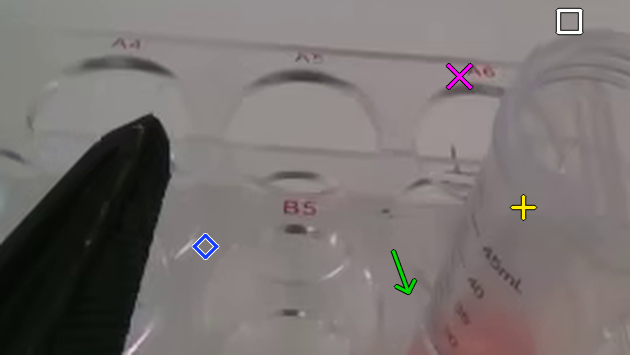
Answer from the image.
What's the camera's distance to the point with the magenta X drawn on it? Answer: approximately 15.0cm
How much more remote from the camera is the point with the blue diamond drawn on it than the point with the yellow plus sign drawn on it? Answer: approximately 4.6cm
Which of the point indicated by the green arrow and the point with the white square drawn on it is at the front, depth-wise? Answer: the point indicated by the green arrow
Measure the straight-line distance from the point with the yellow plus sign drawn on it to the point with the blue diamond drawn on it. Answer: approximately 6.5cm
